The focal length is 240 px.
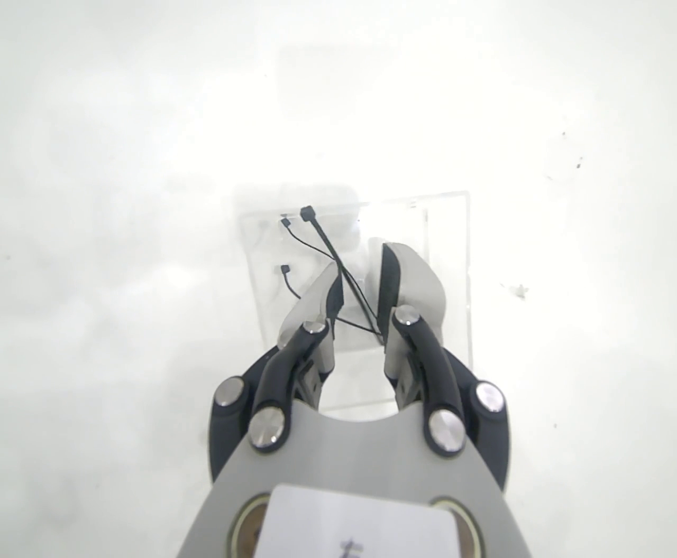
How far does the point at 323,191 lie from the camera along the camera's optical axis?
0.131 meters

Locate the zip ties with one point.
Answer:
[330, 244]

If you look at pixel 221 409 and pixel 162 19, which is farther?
pixel 162 19

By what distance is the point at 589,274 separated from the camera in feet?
0.487

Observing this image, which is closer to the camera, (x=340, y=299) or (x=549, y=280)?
(x=340, y=299)

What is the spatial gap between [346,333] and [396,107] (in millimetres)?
132

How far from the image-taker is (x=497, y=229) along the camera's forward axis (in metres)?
0.140

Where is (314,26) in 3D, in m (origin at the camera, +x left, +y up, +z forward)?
(0.022, 0.117, 0.118)

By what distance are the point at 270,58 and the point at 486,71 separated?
0.369ft

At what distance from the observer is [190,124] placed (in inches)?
4.81

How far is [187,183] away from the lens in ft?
0.416

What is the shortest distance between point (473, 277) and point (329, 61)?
14.4 cm

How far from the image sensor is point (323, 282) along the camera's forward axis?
0.108 metres

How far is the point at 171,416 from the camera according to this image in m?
0.149

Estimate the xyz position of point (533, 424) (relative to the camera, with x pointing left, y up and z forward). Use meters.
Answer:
(-0.122, -0.114, 0.165)

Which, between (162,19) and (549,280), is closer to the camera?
(162,19)

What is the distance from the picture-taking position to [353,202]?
13.3 cm

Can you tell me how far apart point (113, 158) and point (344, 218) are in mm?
124
